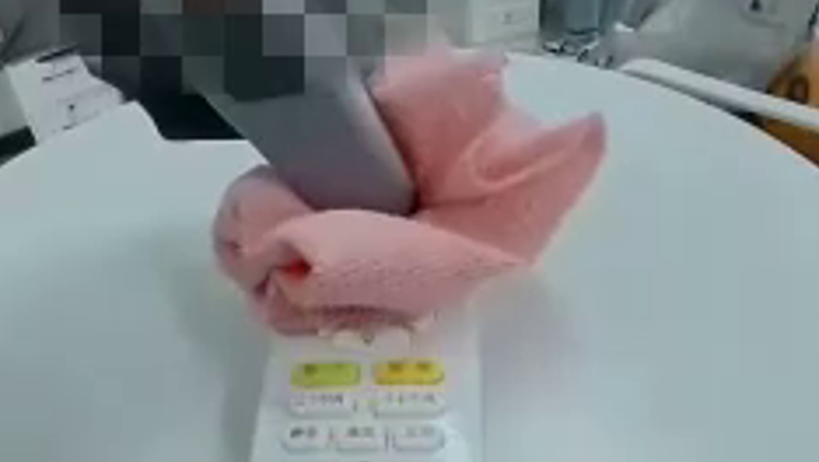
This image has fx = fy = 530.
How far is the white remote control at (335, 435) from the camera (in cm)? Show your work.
Real span ≈ 4.9 cm
Opposite edges: (257, 435), (477, 435)
Apparent span = 477 - 257 = 220 px
Depth = focal length · real span / apparent span = 530 · 4.9 / 220 = 11.8 cm
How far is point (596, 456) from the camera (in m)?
0.125
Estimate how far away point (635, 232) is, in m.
0.189
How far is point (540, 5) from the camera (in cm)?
228.9
